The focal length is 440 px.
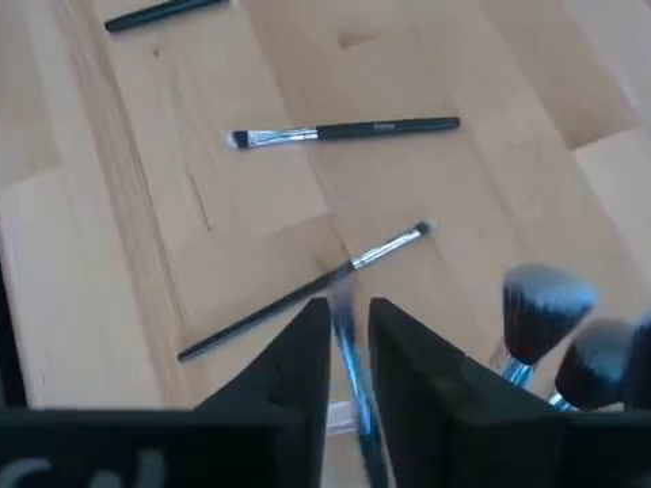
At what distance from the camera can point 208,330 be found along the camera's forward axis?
238mm

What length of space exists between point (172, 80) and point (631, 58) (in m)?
0.280

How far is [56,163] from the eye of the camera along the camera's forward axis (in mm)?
267

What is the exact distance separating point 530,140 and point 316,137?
0.407 ft

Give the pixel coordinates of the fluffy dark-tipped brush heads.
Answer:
(544,311)

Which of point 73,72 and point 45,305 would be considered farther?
point 73,72

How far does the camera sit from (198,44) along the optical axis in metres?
0.282

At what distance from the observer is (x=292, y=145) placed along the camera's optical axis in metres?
0.262

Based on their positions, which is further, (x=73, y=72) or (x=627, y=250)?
(x=73, y=72)

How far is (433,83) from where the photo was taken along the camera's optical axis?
0.268 m

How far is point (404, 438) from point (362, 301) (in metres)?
0.154

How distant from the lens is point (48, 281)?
0.249 metres

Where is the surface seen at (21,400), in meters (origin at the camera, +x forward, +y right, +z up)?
(0.232, -0.166, -0.086)

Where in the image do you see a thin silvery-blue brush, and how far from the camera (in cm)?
(349, 355), 23.2 cm

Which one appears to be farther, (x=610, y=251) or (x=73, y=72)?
(x=73, y=72)

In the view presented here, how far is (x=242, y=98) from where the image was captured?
0.892 feet

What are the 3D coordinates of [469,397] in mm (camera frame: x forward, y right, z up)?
(61, 20, -21)

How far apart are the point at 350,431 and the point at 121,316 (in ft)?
0.459

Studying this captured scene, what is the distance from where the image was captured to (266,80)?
274mm
